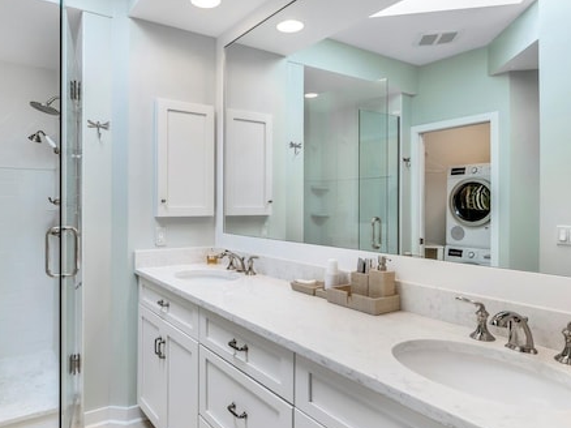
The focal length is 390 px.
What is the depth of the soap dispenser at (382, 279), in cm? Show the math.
Edges: (381, 254), (382, 297)
Physical span ≈ 15.6 cm
Span in the image = √((382 - 381)² + (297 - 254)²) = 43 px
Depth = focal length · physical span / span in the image = 390 · 15.6 / 43 = 141.5 cm
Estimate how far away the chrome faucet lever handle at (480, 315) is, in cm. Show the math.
Edges: (456, 296), (493, 341)
Physical span ≈ 17.1 cm
Span in the image = √((493 - 456)² + (341 - 296)²) = 58 px
Depth = focal length · physical span / span in the image = 390 · 17.1 / 58 = 115.0 cm
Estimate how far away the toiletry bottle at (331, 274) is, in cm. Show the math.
Edges: (332, 258), (332, 288)
Physical span ≈ 12.2 cm
Span in the image = 288 - 258 = 30 px
Depth = focal length · physical span / span in the image = 390 · 12.2 / 30 = 158.6 cm
